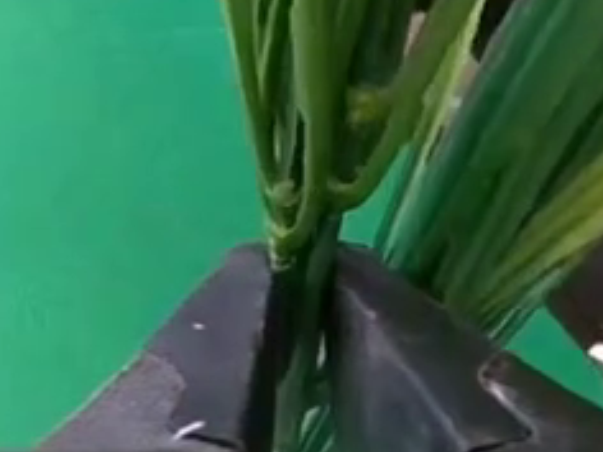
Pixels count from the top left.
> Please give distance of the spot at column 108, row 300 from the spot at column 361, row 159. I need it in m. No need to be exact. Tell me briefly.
About 0.18 metres, straight-line.
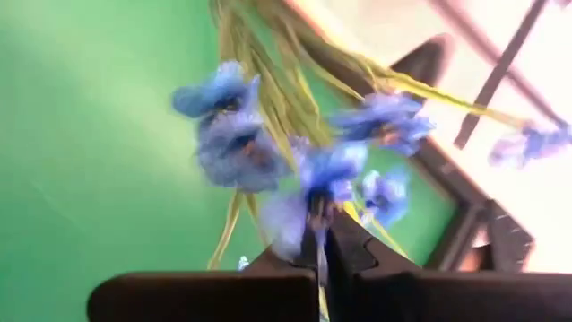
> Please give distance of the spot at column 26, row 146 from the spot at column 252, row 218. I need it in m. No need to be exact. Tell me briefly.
About 0.16 metres, straight-line.
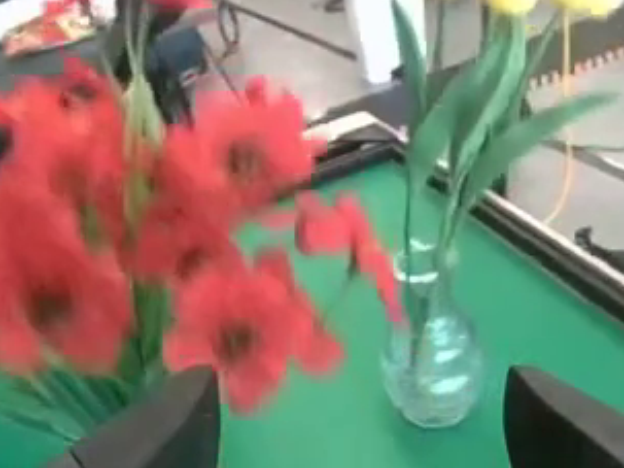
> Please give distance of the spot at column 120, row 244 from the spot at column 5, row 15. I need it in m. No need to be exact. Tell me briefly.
About 1.17 metres, straight-line.
